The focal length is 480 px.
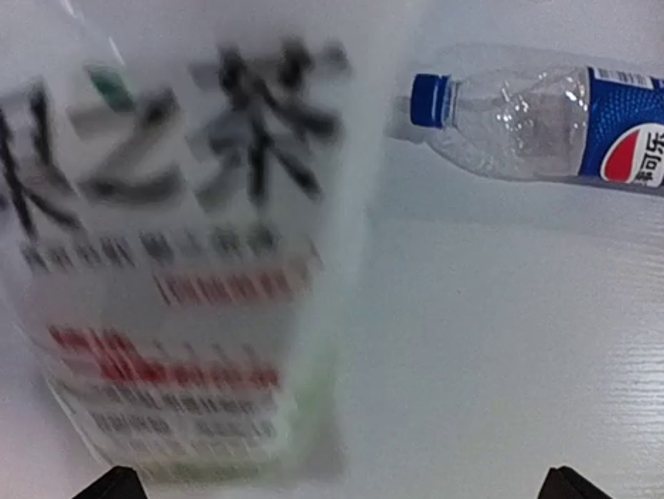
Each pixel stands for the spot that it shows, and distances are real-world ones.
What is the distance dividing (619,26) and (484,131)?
5.75 inches

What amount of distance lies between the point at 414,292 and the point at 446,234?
0.127ft

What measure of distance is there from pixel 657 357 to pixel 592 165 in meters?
0.12

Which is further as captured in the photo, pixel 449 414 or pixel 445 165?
pixel 445 165

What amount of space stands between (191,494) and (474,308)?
221 mm

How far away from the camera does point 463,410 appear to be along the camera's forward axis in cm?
25.3

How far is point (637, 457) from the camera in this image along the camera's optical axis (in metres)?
0.22

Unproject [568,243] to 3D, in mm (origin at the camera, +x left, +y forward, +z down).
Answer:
(-135, 253, -4)

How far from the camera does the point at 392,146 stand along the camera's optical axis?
292 millimetres

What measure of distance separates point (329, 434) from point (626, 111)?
0.24 m

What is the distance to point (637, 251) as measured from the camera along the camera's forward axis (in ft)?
0.79

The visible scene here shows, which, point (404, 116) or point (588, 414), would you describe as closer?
point (588, 414)

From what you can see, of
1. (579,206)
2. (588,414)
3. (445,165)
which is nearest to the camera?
(588,414)

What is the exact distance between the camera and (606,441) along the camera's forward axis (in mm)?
226

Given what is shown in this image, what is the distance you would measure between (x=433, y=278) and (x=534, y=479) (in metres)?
0.13

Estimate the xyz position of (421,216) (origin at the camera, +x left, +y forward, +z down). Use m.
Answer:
(-0.052, 0.280, -0.020)

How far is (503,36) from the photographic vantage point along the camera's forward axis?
286 millimetres

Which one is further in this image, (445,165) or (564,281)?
(445,165)

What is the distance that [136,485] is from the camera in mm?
92

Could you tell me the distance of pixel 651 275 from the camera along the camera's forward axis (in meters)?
0.23

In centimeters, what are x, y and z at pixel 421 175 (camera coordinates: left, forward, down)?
(-5.4, 28.4, -4.5)

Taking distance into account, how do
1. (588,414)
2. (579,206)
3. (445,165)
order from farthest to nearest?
(445,165) → (579,206) → (588,414)

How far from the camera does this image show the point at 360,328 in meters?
0.28
